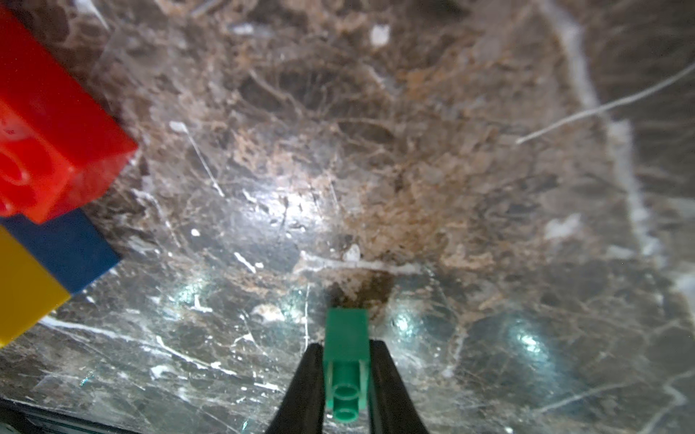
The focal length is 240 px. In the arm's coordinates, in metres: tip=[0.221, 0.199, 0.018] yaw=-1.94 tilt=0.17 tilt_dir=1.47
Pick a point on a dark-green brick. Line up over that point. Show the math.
Dark-green brick: at (345, 326)
Where the gripper would land: (347, 355)
Error right in the picture ~ -0.001 m
Error up in the picture ~ 0.015 m
Picture right, in the arm's axes = (cos(yaw), sin(yaw)) = (cos(-1.94), sin(-1.94)) = (-0.361, -0.933)
Picture up, in the arm's axes = (-sin(yaw), cos(yaw)) = (0.933, -0.361)
Move = error right * picture right + error up * picture up = -0.001 * (-0.361, -0.933) + 0.015 * (0.933, -0.361) = (0.014, -0.004) m
New position = tip + move = (0.221, 0.199) + (0.014, -0.004) = (0.235, 0.195) m
Length of the move = sqrt(0.014**2 + (-0.004)**2) = 0.015 m
Lined up already (within 0.02 m)? 0.015 < 0.02, so yes
